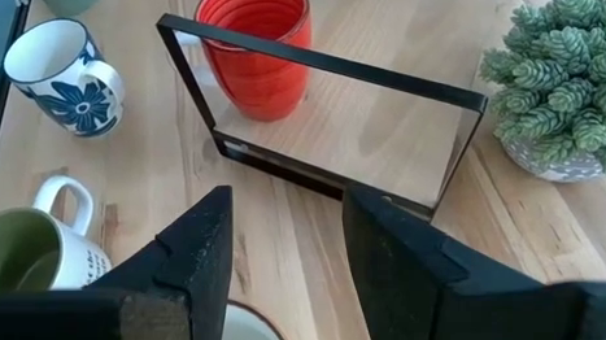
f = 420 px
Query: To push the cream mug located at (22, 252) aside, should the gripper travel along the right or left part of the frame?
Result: left
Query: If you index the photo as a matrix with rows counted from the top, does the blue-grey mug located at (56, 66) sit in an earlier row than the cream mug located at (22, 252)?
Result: yes
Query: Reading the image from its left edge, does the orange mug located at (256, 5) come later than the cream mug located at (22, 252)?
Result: yes
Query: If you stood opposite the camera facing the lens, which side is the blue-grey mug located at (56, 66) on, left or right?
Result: right
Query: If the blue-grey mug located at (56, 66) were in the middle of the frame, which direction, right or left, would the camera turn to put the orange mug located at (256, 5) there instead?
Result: right
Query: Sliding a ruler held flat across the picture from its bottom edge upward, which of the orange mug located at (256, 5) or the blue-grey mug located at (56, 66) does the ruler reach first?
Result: the blue-grey mug
